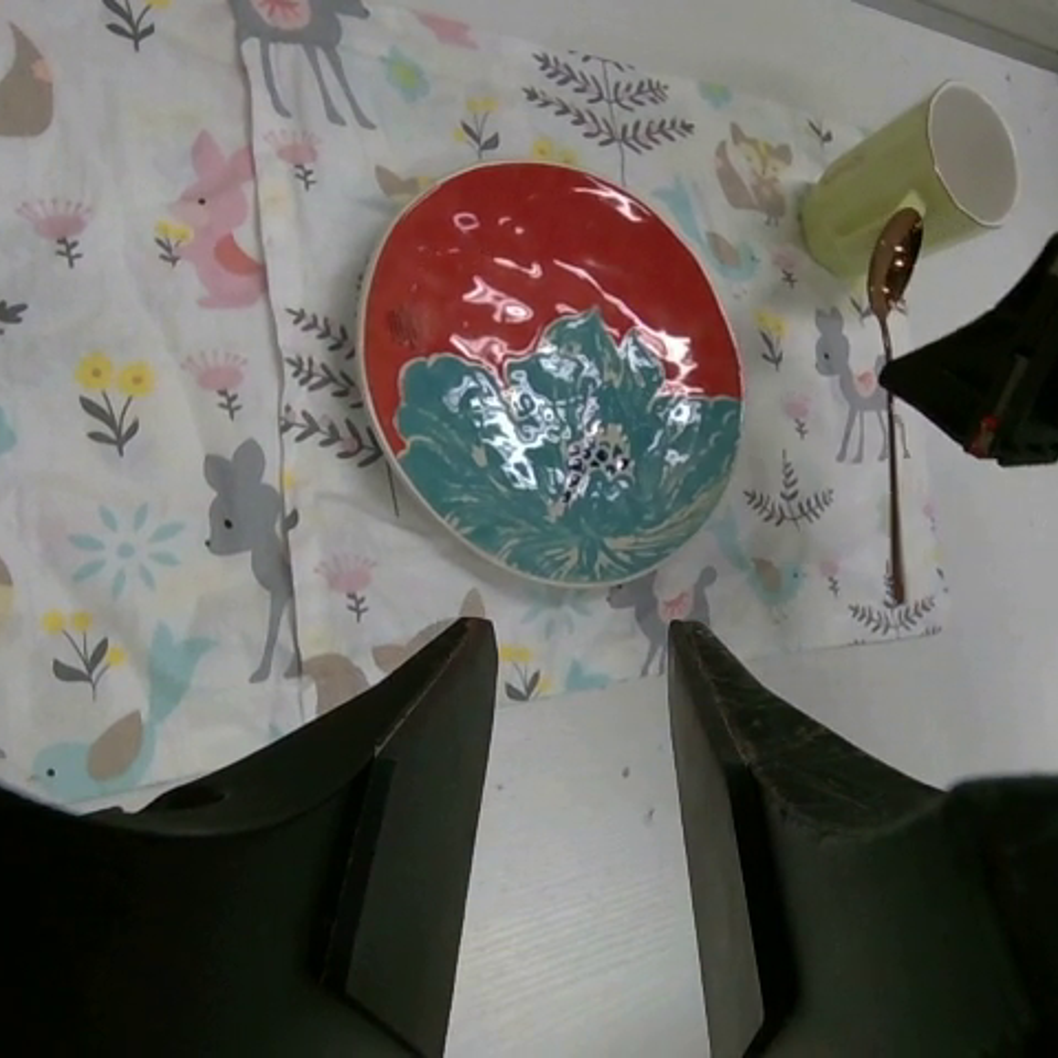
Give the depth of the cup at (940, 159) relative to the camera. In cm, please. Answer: 48.4 cm
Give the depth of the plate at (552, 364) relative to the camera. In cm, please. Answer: 43.8 cm
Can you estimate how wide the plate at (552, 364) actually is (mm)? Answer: 210 mm
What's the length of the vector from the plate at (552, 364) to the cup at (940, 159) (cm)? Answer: 25.5 cm
